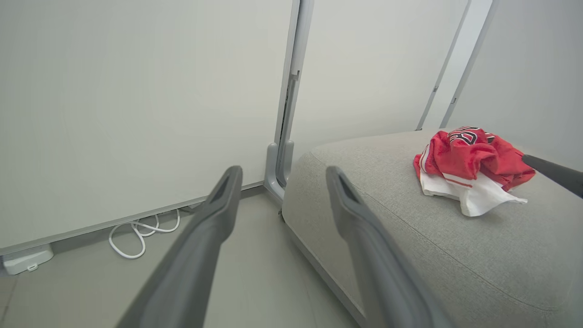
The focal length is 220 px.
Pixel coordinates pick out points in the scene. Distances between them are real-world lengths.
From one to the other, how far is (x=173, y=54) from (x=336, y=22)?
1.736ft

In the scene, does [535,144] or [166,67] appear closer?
[166,67]

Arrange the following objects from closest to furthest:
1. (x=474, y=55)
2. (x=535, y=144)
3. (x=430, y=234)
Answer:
1. (x=430, y=234)
2. (x=535, y=144)
3. (x=474, y=55)

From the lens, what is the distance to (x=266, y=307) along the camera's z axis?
52.9 cm

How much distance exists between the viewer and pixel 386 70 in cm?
100.8

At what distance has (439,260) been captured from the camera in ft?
1.048

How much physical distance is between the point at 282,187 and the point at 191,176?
33.1 centimetres

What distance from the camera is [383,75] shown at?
40.00 inches

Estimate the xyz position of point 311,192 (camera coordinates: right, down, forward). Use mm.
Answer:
(47, 80, 527)

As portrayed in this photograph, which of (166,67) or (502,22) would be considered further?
(502,22)

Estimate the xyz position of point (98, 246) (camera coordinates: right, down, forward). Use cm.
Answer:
(-54.7, 24.8, 59.7)

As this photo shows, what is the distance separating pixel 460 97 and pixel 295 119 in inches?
43.53

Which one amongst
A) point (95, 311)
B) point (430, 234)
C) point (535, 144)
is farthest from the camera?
point (535, 144)

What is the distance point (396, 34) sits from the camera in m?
0.936

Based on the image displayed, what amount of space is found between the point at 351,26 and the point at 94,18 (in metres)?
0.731

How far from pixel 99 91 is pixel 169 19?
21.9cm

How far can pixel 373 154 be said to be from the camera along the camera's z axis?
1.779 ft

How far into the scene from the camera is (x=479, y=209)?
1.163 ft

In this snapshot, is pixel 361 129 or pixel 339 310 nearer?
pixel 339 310

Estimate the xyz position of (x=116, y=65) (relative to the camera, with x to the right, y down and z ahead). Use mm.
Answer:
(-378, -201, 457)

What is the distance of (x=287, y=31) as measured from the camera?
658mm

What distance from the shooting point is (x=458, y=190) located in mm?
374

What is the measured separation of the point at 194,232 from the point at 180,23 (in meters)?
0.584
